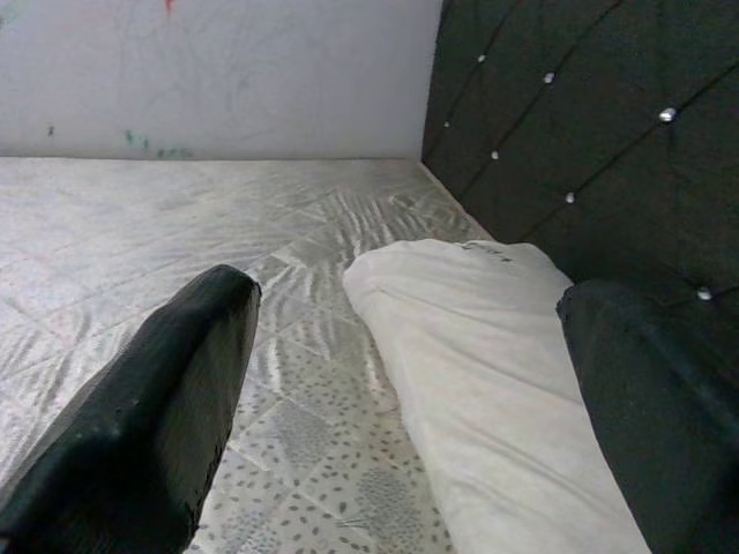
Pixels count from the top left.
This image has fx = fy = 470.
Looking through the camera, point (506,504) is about 40 centimeters away.
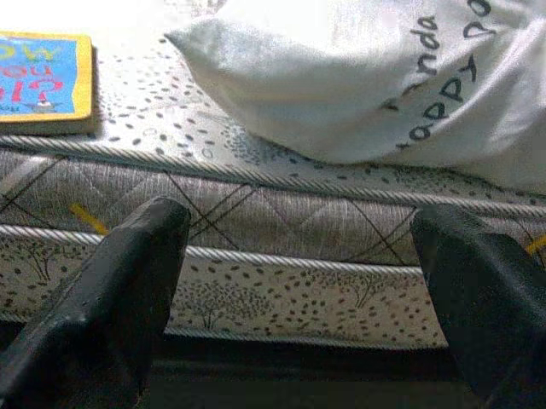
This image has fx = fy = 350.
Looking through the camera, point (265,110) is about 24 centimeters away.
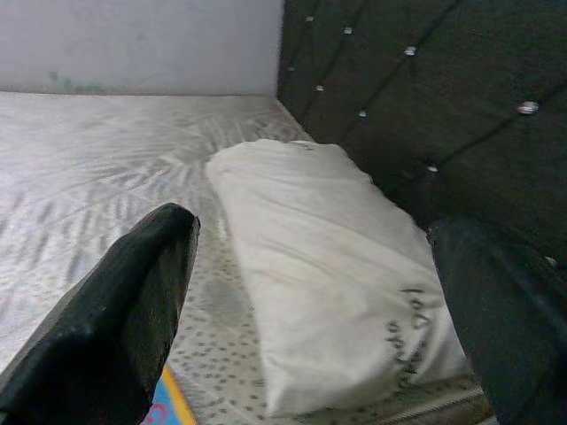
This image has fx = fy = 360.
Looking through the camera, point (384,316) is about 46 centimeters away.
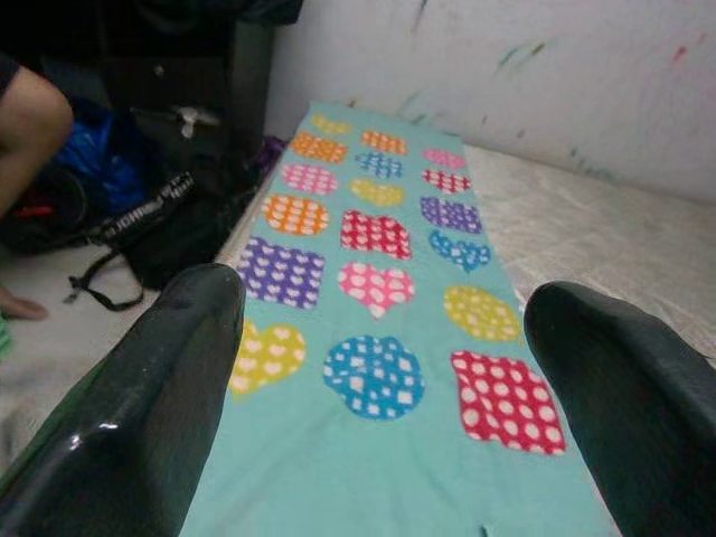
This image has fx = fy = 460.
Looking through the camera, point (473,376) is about 61 centimeters away.
